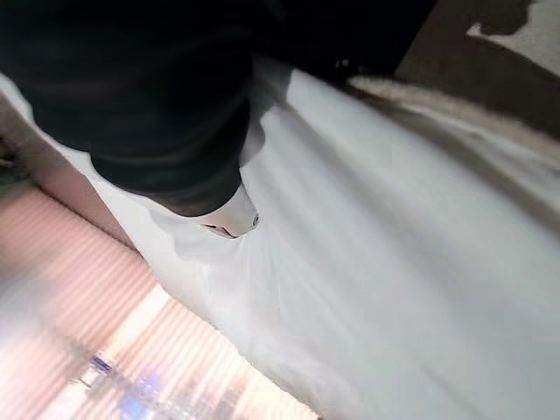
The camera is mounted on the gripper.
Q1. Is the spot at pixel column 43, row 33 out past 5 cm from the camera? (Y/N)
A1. Y

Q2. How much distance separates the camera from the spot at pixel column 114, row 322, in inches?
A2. 58.6 in

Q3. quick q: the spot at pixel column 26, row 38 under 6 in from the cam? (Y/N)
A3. Y

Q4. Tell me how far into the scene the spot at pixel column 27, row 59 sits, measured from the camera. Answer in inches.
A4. 4.3 in

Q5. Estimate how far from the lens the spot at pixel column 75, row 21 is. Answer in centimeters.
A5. 9.8 cm

